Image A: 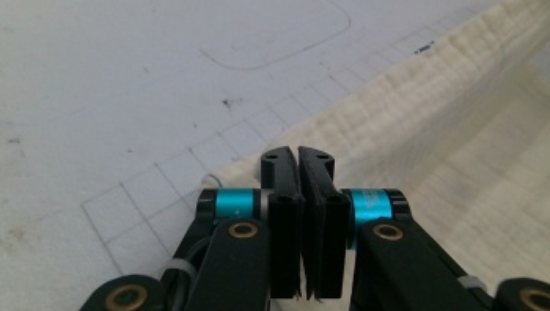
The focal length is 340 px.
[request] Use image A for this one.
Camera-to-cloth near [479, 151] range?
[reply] 22.8 centimetres.
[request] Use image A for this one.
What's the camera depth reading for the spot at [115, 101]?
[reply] 19.6 centimetres.
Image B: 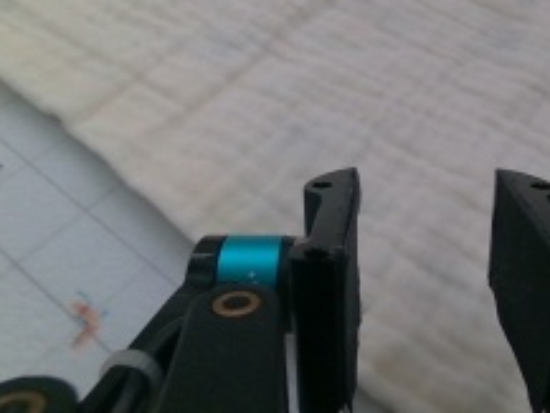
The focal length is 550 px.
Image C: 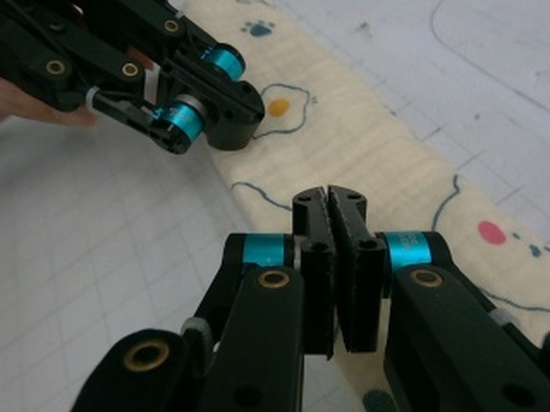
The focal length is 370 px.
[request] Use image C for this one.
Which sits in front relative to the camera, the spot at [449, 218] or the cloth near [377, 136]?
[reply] The spot at [449, 218].
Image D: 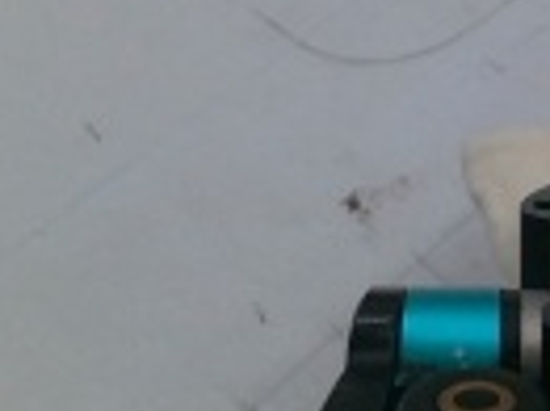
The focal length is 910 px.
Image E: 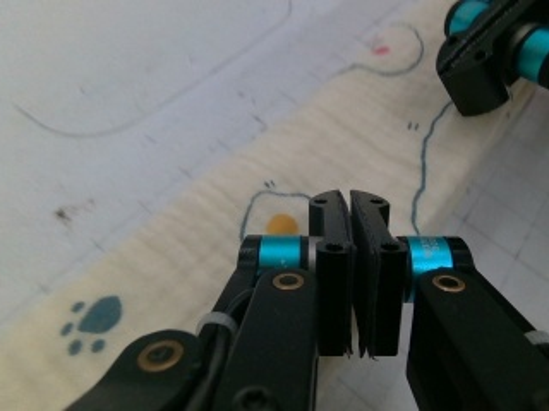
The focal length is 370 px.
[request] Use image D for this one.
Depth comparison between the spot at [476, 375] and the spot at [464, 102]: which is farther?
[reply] The spot at [464, 102].
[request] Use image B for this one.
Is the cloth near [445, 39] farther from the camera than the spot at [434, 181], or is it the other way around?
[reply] The cloth near [445, 39].
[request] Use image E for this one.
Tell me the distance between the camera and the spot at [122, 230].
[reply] 13.4 centimetres.
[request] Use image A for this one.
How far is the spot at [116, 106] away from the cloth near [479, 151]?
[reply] 23.0 centimetres.
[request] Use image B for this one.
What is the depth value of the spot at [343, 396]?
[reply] 7.7 centimetres.
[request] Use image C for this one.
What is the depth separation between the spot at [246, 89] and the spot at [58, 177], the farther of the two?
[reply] 8.8 centimetres.
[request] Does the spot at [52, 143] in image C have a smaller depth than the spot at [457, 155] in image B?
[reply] No.
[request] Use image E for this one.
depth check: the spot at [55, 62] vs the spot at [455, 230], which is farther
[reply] The spot at [55, 62].
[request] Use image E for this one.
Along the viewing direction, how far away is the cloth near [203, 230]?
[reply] 10.8 centimetres.
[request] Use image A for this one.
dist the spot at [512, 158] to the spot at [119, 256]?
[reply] 24.4 centimetres.
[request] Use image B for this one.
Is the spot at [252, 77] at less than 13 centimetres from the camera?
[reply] No.
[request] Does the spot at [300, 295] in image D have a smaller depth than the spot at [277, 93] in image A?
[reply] Yes.
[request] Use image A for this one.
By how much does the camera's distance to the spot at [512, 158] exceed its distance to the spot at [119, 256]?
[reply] 8.8 centimetres.
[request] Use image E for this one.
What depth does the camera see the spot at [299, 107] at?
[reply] 16.7 centimetres.
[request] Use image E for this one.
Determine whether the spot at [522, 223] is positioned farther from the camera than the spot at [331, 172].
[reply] Yes.
